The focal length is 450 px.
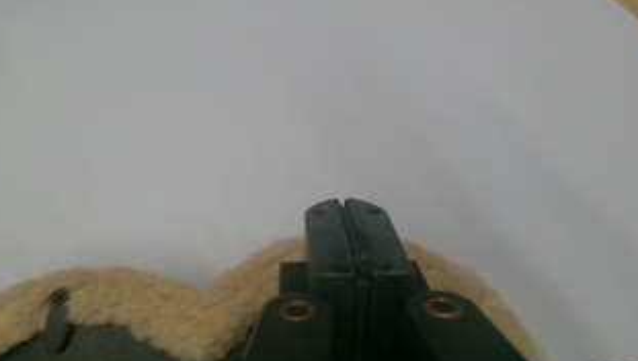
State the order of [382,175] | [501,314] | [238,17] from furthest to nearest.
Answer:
1. [238,17]
2. [382,175]
3. [501,314]

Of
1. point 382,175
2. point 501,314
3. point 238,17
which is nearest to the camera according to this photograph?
point 501,314

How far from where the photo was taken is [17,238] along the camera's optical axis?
18.3 cm

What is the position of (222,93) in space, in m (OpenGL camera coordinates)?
(-0.046, 0.041, -0.214)

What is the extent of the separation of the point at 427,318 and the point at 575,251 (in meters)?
0.143

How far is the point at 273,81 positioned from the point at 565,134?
136mm

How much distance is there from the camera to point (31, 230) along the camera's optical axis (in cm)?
18.4

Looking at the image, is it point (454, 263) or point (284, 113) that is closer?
point (454, 263)

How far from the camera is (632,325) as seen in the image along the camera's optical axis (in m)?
0.171

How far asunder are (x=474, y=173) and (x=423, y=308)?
5.40 inches

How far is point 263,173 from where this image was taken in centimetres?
19.6

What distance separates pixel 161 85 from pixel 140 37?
3.2 cm

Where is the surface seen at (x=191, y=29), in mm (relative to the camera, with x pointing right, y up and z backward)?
(-65, 77, -230)

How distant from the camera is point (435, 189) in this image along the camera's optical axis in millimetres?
194

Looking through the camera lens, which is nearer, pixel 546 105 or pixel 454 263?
pixel 454 263

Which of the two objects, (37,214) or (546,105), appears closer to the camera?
(37,214)

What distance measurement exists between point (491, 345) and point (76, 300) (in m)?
0.130

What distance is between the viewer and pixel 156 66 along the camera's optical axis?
220mm

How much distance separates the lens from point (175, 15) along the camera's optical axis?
234mm

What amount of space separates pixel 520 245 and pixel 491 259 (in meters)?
0.014

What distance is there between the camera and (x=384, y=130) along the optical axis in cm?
20.6

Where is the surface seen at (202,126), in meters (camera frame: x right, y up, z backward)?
(-0.054, 0.025, -0.206)

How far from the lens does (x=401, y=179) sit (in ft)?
0.643
